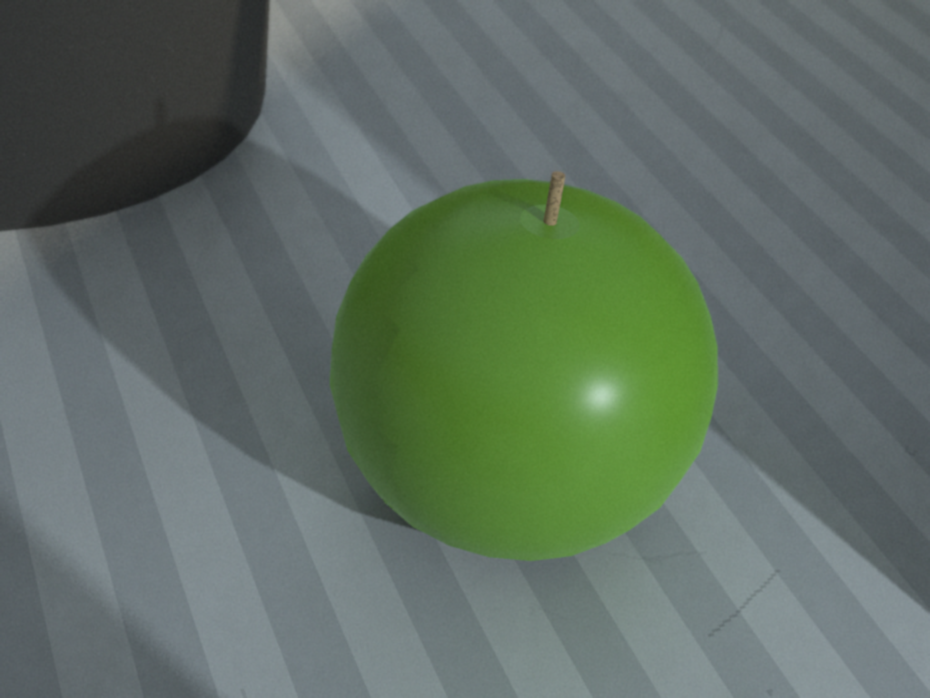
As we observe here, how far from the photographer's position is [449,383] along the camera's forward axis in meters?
0.228

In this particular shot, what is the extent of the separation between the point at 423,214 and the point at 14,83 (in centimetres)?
12.4

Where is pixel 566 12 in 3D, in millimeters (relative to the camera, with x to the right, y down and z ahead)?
(37, -123, 477)

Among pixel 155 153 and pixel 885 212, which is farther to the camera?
pixel 885 212

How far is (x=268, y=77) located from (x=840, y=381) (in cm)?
20.3

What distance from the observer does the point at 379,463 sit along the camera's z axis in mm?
243

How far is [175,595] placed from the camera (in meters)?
0.255

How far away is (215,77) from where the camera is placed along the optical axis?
1.162 feet

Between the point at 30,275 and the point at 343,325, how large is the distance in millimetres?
115

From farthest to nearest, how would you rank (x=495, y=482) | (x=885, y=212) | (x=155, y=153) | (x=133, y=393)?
(x=885, y=212) → (x=155, y=153) → (x=133, y=393) → (x=495, y=482)

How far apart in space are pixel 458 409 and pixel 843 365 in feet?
0.477

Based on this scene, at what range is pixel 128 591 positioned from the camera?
10.00 inches

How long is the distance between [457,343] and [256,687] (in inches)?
2.94

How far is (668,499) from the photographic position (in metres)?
0.290

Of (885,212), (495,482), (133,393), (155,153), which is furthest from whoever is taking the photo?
(885,212)

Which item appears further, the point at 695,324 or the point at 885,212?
the point at 885,212

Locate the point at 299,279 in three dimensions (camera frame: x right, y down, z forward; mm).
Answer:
(-43, -18, 337)

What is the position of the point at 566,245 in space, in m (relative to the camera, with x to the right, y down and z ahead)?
(0.018, -0.019, 0.236)

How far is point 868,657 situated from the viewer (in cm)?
26.2

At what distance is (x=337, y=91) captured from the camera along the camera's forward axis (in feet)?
1.357

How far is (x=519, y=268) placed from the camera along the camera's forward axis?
23.2cm

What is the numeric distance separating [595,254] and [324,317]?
107mm

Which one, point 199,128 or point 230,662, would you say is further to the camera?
point 199,128
